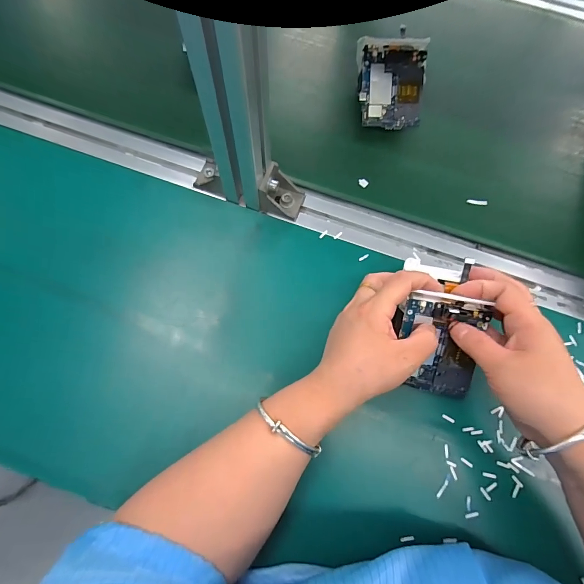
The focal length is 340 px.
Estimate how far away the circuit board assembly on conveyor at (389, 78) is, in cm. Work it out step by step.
Opposite edges: (400, 26), (399, 130)
Actual size ≈ 12.0 cm
Apparent size = sqrt((400 - 399)^2 + (130 - 26)^2) = 104 px
Distance from the camera = focal length * actual size / apparent size = 340 * 12.0 / 104 = 39.2 cm
